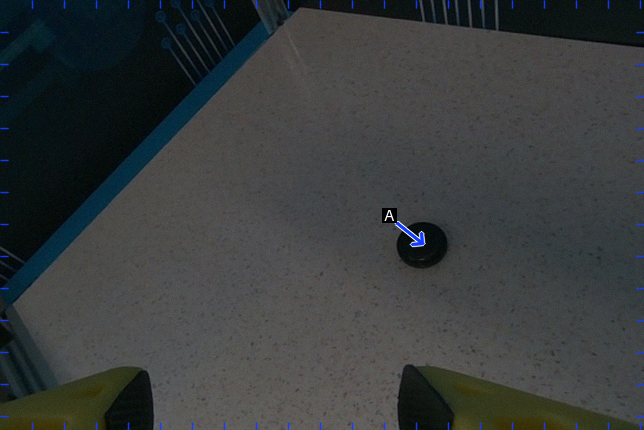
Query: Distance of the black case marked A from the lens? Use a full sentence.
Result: The range from the camera to the black case marked A is 454 mm.
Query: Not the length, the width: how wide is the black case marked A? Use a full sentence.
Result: The physical width of the black case marked A comes out to 48 mm.
